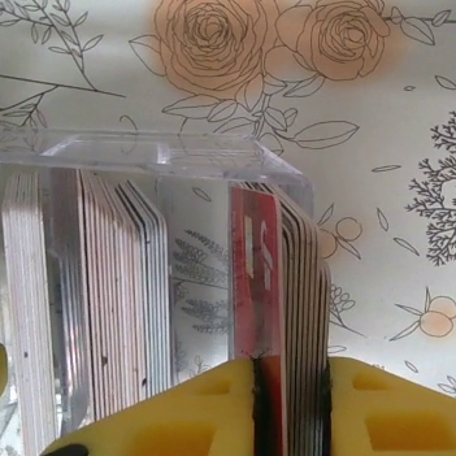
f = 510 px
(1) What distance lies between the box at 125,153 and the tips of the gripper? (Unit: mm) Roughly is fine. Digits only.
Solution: 105
